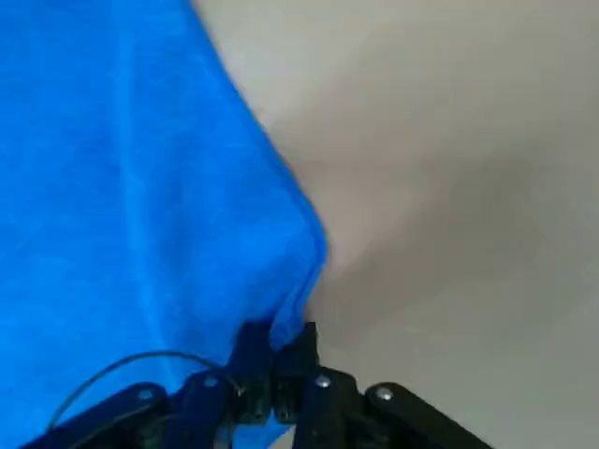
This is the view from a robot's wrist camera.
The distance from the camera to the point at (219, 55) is 0.142 meters.
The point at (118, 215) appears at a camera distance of 0.162 meters.
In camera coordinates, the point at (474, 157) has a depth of 0.149 meters.
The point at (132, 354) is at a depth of 0.180 meters.
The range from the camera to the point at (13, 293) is 0.171 meters.
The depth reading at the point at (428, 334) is 0.173 meters.
